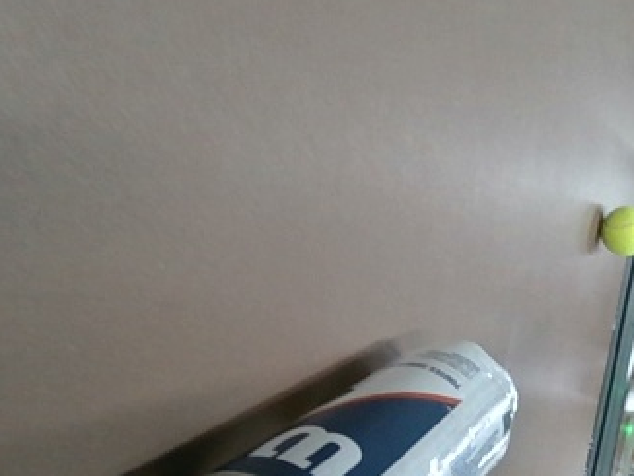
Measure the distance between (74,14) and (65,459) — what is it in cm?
11.5

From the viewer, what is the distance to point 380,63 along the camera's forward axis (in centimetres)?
34.2

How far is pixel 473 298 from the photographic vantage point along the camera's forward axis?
522 mm

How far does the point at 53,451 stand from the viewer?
0.208 m

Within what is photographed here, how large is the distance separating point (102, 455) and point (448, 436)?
5.69 inches

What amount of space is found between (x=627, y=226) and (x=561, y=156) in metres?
0.337

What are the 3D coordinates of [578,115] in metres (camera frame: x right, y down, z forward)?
(0.262, -0.124, 0.741)

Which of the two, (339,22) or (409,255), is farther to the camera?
(409,255)

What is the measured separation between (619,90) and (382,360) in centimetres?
68.9

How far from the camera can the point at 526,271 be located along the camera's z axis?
0.645 meters

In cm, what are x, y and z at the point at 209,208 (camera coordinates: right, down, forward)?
(-3.3, -0.9, 25.2)

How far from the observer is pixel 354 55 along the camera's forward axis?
321mm

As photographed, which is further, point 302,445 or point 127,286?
point 302,445

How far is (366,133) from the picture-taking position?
34.1cm

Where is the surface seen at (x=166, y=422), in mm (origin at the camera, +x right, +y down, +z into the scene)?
(-48, 60, 248)

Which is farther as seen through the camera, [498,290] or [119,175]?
[498,290]

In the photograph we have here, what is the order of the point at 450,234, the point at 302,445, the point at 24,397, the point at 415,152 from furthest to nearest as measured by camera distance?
the point at 450,234 > the point at 415,152 > the point at 302,445 > the point at 24,397

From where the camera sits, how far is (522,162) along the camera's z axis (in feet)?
1.905

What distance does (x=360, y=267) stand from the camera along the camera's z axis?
35.5 cm

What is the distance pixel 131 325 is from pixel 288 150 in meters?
0.094

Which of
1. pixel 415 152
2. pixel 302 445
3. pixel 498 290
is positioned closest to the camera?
pixel 302 445

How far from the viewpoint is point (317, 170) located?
309 millimetres

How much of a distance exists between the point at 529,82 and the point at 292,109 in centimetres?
32.8
